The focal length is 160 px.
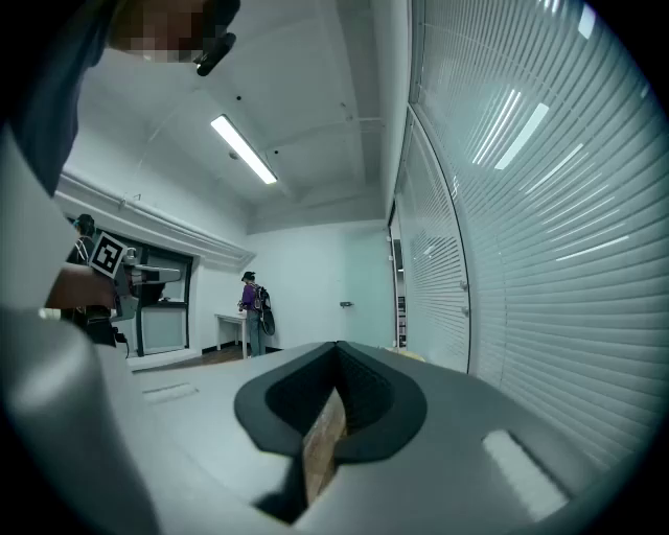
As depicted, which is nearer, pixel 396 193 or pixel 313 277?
pixel 396 193

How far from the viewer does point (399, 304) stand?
2.611 meters

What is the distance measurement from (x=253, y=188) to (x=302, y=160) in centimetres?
136.0

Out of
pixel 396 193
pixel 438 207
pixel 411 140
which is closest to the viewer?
pixel 438 207

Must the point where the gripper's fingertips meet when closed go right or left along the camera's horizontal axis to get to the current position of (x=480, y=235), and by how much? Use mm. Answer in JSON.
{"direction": "right", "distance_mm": 528}

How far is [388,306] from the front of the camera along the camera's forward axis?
2.422 metres

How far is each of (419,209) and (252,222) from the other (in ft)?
12.244

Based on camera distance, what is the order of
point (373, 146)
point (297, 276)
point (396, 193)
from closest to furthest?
point (396, 193)
point (373, 146)
point (297, 276)

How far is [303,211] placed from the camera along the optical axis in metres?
3.243

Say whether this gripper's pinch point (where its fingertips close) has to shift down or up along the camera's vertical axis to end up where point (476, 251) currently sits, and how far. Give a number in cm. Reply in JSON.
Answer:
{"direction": "up", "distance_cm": 10.3}

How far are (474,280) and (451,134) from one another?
2.084ft

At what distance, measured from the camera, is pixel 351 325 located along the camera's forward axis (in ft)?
8.200

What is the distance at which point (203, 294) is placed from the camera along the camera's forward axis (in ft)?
7.859

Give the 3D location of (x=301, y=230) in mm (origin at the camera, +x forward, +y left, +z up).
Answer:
(3144, 719, 694)

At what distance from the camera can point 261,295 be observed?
2.594 m

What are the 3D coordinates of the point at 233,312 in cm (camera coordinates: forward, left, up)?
(293.0, 217.6, -102.1)

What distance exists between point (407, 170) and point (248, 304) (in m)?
2.841

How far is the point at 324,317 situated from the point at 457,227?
2.427 m

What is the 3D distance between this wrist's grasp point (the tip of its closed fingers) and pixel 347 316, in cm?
257.5

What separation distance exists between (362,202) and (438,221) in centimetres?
235.3

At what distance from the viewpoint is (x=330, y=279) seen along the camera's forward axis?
2.760 meters

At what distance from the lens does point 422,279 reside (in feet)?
3.742

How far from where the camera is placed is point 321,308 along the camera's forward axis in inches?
105.87

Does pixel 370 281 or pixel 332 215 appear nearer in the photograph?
pixel 370 281

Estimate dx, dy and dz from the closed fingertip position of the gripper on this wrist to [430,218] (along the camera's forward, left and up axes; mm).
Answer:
(805, -601, 345)

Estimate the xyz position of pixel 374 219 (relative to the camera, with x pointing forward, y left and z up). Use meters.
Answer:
(2.799, -0.687, 0.814)
